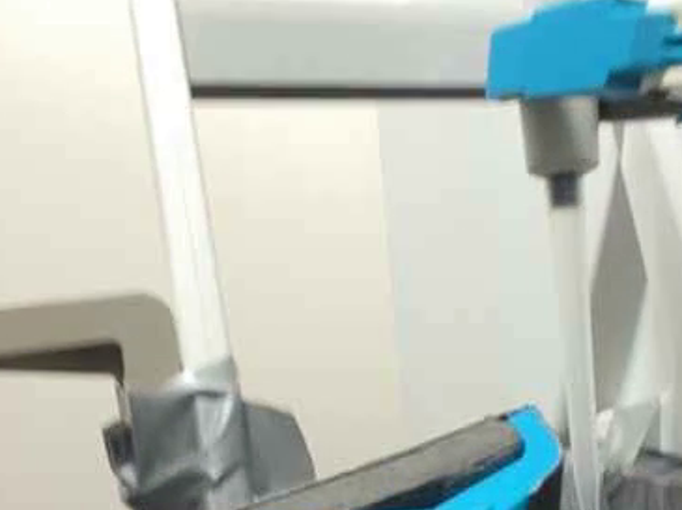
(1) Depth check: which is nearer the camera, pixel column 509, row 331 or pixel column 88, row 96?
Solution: Pixel column 509, row 331
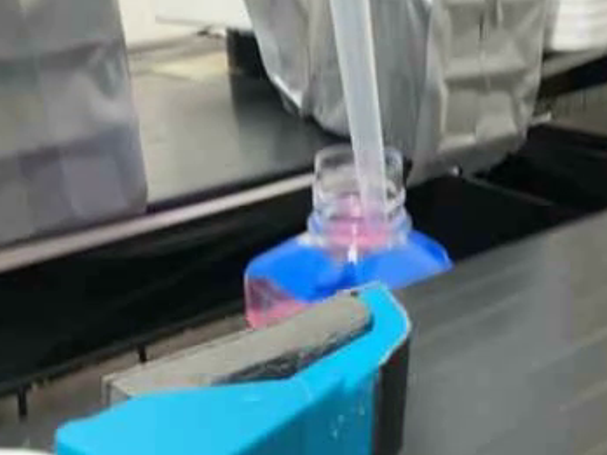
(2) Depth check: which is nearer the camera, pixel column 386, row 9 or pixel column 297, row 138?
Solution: Pixel column 386, row 9
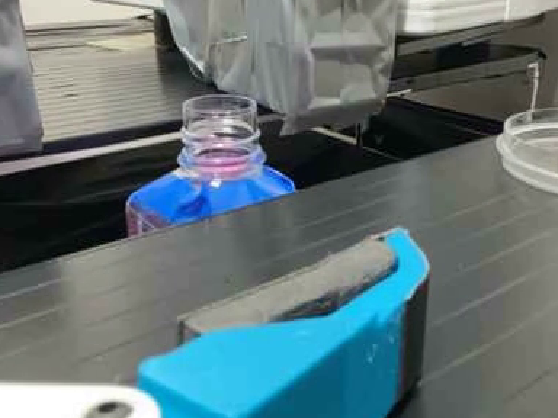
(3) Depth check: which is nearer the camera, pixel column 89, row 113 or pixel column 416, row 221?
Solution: Pixel column 416, row 221
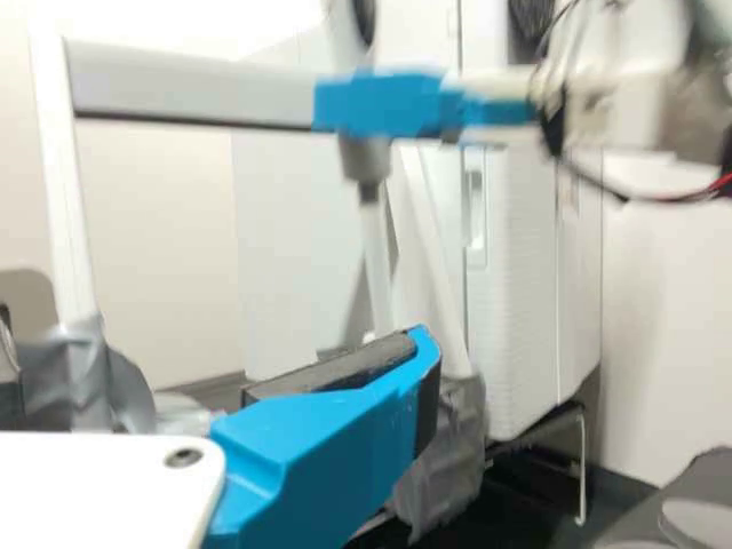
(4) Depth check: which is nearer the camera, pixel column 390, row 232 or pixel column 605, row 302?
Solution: Pixel column 390, row 232
